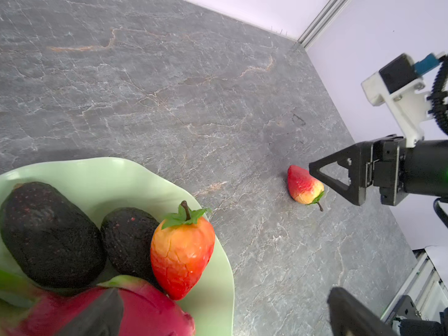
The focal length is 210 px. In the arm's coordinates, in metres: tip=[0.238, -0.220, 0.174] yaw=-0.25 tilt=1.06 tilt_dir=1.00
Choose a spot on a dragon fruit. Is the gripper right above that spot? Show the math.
Dragon fruit: pixel (152, 324)
Spot straight below the gripper: (164, 305)
Error right in the picture: about -0.010 m
Error up in the picture: about -0.011 m
Picture right, in the arm's axes = (cos(yaw), sin(yaw)) = (cos(-0.25), sin(-0.25)) = (0.969, -0.247)
Picture up, in the arm's axes = (-sin(yaw), cos(yaw)) = (0.247, 0.969)
Move = error right * picture right + error up * picture up = -0.010 * (0.969, -0.247) + (-0.011) * (0.247, 0.969) = (-0.012, -0.008) m
Goal = tip + move = (0.238, -0.220) + (-0.012, -0.008) = (0.226, -0.228) m
Distance to move = sqrt((-0.012)^2 + (-0.008)^2) = 0.014 m
Lined up (within 0.02 m)? 0.014 < 0.02, so yes
